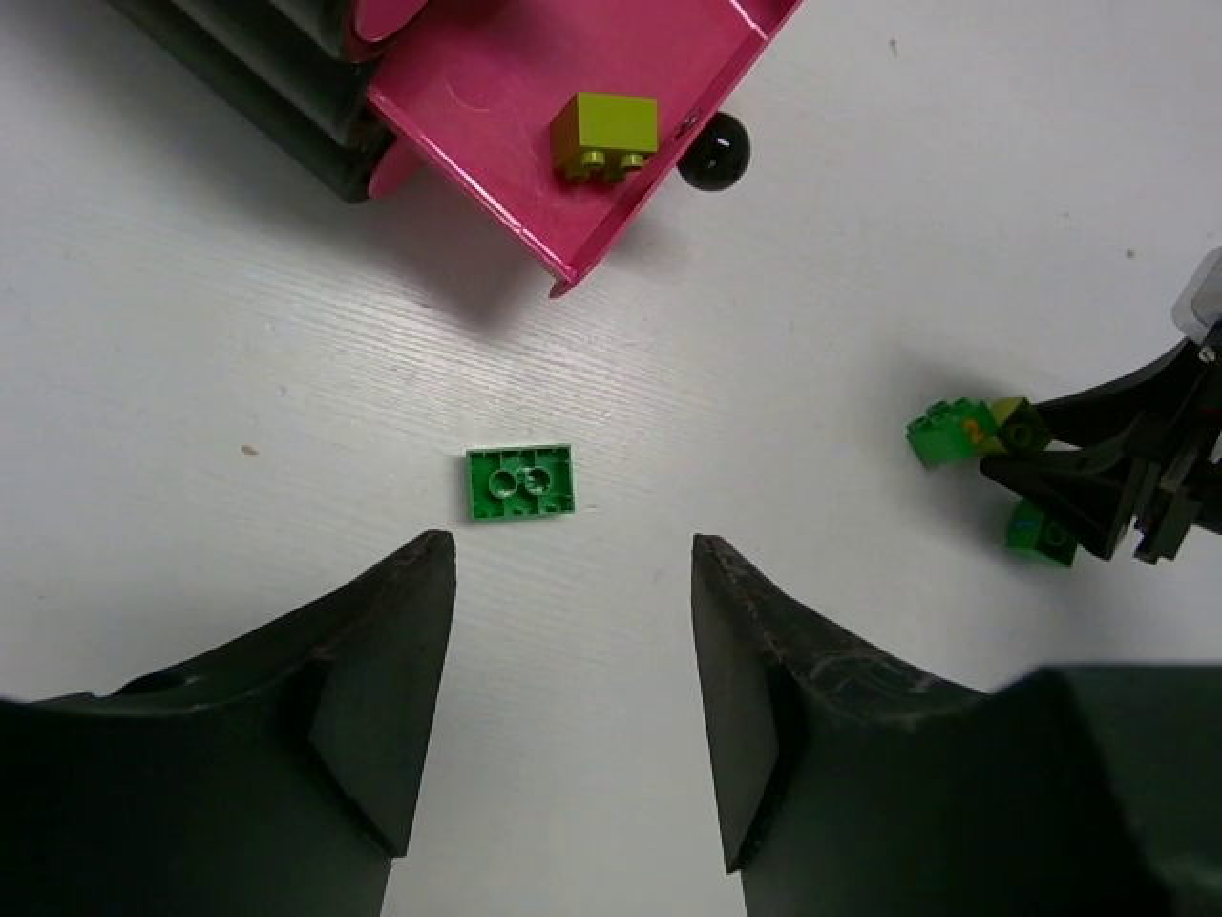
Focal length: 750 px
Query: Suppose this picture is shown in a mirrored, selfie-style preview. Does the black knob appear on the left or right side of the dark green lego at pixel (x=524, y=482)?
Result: left
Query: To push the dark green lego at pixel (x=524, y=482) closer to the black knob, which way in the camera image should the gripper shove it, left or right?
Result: right
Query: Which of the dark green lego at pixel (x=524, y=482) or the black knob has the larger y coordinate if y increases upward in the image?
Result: the black knob
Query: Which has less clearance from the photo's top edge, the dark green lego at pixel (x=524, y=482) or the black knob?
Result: the black knob
